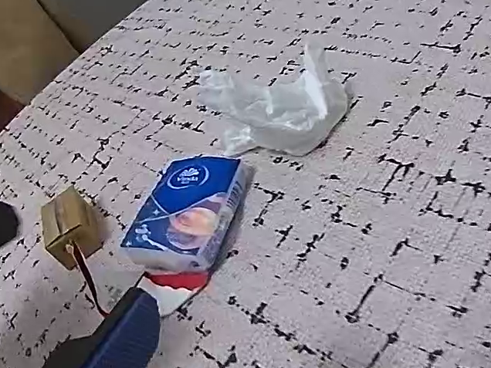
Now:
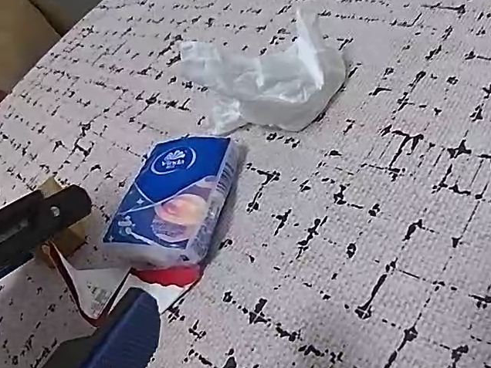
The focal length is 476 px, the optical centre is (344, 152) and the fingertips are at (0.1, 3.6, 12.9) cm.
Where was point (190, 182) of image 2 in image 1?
[202, 197]
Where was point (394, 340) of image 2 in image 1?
[378, 342]
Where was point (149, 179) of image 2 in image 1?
[165, 192]
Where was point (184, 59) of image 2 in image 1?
[201, 86]
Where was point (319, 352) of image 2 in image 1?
[311, 351]
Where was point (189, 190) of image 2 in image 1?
[201, 204]
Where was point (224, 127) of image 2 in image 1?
[235, 149]
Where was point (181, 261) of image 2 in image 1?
[191, 267]
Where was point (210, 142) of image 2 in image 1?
[222, 162]
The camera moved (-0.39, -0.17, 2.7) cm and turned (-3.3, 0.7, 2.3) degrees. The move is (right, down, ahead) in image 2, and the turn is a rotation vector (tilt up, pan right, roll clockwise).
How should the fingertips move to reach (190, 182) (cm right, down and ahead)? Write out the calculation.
In image 1: (202, 197)
Lens distortion: small
With the camera's turn undone = (202, 197) rotated by (3.3, -0.7, -2.3) degrees = (198, 175)
Shift in x = 198 - 190 = 8 px, too small to triangulate
Depth by eye ~ 23.4 cm
Right of the camera ~ -7.9 cm
Down from the camera ~ 1.5 cm
Offset = (right, down, depth) - fingertips = (-7.9, 1.5, 23.4) - (0.1, 3.6, 12.9) = (-8.0, -2.1, 10.5) cm
Is that point where the fingertips would close? no
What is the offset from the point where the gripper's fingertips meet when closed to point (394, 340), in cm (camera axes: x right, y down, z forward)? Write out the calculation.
In image 1: (378, 342)
Lens distortion: large, but it mostly cancels out here
With the camera's turn undone = (378, 342) rotated by (3.3, -0.7, -2.3) degrees = (378, 309)
Shift in y = 309 - 340 = -31 px
Pixels from centre = 309 - 152 = 157 px
Depth = (focal length * move down - pixels from centre * move ahead) / shift = (476 * (-0.17) - 157 * 2.7) / (-31) = (-80.92 - 423.9) / (-31) = -504.82 / (-31) = 16.3 cm
Right of the camera ~ 1.8 cm
Down from the camera ~ 6.8 cm
Offset = (right, down, depth) - fingertips = (1.8, 6.8, 16.3) - (0.1, 3.6, 12.9) = (1.7, 3.2, 3.4) cm
Is that point where the fingertips would close? no
